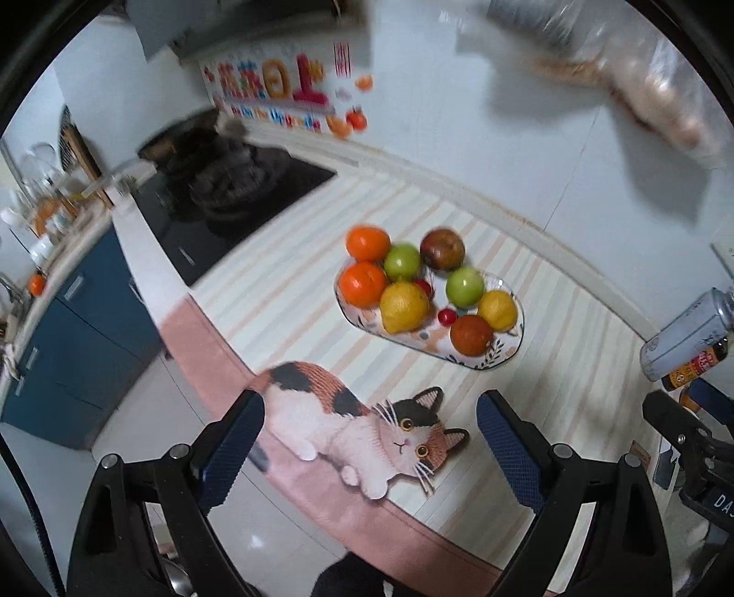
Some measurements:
Give an estimate of the distance between point (286, 199) and point (493, 490). (Unit: inches) A rough figure will do. Say it as you would aloud.
Answer: twenty-four inches
Is point (528, 159) more remote from the camera than point (144, 350)? Write 1 for yes and 0 for no.
Answer: 0
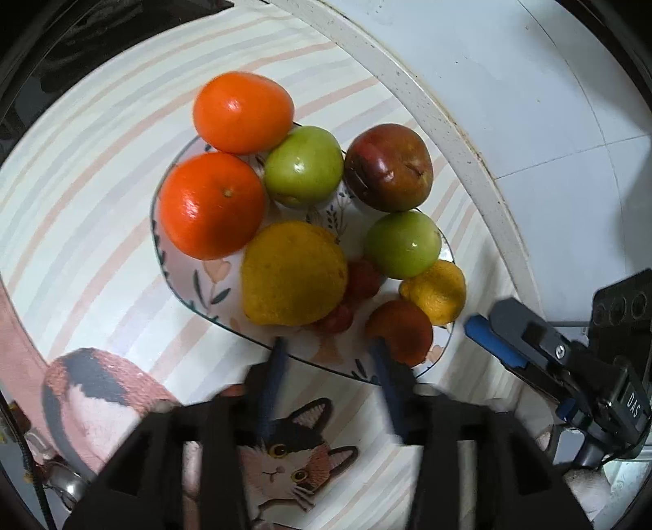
Give an estimate of the distance between point (153, 299) and point (324, 483). (Unit: inches) A rough figure will do. Say it as you would aloud.
Answer: nine inches
Is point (530, 269) more remote from the camera than point (139, 351)? Write 1 for yes and 0 for no.
Answer: 1
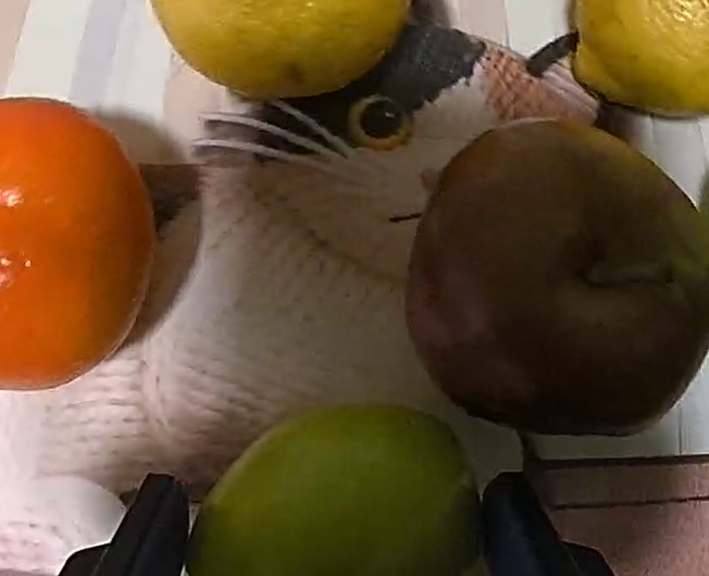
Give an estimate of the distance between point (64, 57) and point (256, 389). (Unit: inches) A rough figure will do. Say it as you would aloud.
Answer: four inches
Is point (256, 389) more remote from the camera than point (380, 429)? Write 1 for yes and 0 for no.
Answer: 1
